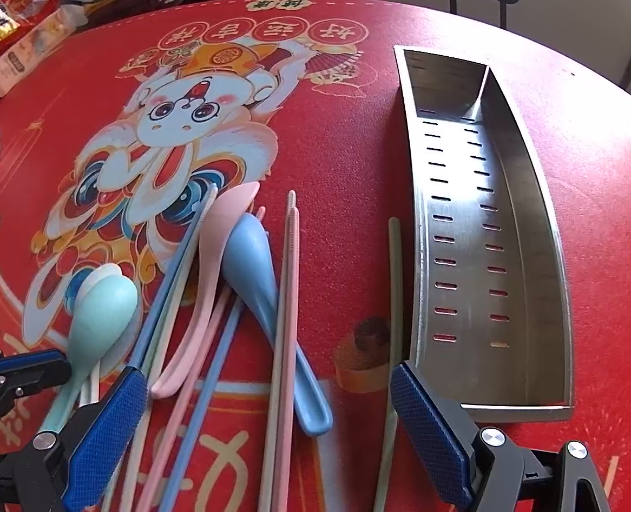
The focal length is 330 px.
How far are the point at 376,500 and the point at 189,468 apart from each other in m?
0.11

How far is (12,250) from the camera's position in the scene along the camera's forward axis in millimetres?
230

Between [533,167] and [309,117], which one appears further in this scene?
[309,117]

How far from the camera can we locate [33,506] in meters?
0.04

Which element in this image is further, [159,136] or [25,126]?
[25,126]

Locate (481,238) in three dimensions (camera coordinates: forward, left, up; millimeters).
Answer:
(208, -114, 14)

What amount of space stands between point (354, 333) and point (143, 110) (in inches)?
11.98

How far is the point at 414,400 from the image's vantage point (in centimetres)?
9.9

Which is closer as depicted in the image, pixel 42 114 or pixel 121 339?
pixel 121 339

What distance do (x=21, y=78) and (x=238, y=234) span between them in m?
0.76

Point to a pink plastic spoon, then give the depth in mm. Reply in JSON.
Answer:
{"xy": [206, 271], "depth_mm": 190}

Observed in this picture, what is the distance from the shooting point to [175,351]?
184 millimetres

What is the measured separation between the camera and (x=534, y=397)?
151 millimetres

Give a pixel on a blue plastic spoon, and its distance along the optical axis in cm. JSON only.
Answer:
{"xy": [255, 271], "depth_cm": 18.7}

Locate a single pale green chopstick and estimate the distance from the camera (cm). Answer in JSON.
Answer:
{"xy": [387, 438], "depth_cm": 15.5}

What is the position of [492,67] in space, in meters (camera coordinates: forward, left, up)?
(0.240, -0.168, 0.174)

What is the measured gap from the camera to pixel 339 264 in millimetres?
205

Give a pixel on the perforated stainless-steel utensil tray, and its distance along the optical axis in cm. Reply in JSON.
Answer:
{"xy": [542, 227], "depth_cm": 17.4}

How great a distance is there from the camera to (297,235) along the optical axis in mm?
193

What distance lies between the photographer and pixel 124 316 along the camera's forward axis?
0.583 feet

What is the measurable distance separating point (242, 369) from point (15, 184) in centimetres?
36.4
